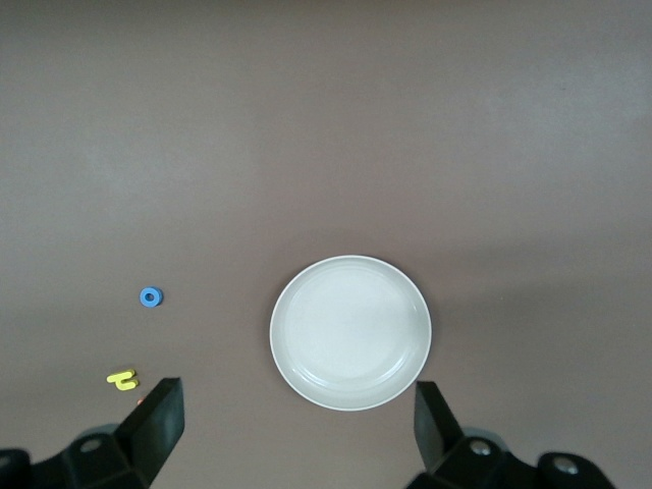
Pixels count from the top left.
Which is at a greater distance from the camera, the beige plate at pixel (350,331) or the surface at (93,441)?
The beige plate at pixel (350,331).

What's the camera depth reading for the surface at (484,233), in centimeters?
49.1 centimetres.

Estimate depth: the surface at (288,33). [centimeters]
46.0 centimetres.

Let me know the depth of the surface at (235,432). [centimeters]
52.3 centimetres.

